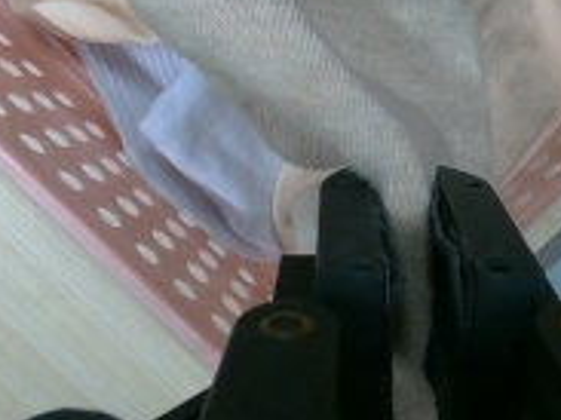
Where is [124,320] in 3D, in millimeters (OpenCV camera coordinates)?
(-62, 44, 277)

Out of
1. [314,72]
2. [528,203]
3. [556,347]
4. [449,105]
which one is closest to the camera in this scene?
[556,347]

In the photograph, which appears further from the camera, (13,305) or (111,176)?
(13,305)

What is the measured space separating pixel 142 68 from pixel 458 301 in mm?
197

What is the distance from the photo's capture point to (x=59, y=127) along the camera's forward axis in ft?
0.716

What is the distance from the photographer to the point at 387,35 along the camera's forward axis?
0.120 m

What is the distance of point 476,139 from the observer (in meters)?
0.129

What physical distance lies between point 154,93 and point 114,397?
0.126 m

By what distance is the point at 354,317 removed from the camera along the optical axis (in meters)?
0.078

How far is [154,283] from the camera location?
189mm

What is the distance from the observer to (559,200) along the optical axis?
8.17 inches

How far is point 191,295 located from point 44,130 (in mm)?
68

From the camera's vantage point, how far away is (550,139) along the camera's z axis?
237 mm

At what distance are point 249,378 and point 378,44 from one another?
0.073 metres

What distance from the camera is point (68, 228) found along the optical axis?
0.606ft

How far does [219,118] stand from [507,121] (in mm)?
103

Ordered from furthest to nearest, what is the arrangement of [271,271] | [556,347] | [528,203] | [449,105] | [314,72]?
[271,271]
[528,203]
[449,105]
[314,72]
[556,347]

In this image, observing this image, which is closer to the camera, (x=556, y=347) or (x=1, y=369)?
(x=556, y=347)

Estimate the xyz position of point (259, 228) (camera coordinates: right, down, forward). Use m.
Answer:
(-0.007, 0.006, 0.245)

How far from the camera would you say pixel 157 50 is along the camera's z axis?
0.247 meters

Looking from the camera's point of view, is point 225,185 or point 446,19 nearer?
point 446,19

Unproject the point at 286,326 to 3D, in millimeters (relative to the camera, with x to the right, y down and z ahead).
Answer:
(1, 13, 73)

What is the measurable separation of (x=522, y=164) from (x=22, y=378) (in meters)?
0.216
